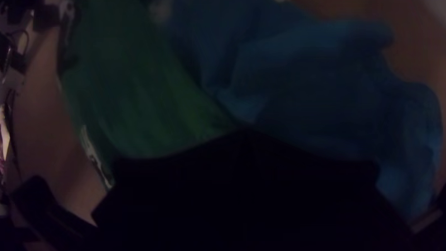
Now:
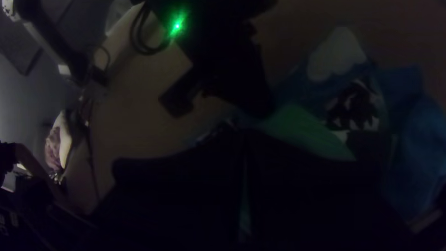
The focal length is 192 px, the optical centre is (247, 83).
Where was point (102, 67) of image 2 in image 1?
[21, 52]
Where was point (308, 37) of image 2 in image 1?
hidden
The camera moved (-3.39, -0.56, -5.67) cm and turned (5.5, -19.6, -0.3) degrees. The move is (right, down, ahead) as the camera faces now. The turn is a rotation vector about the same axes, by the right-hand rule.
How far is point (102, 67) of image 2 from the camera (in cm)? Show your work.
Match in image 1: (21, 52)
Lens distortion: too large to triangulate
Depth ≈ 46.8 cm
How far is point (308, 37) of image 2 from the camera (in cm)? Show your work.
Match in image 1: hidden, so can't triangulate
Depth ≈ 25.1 cm
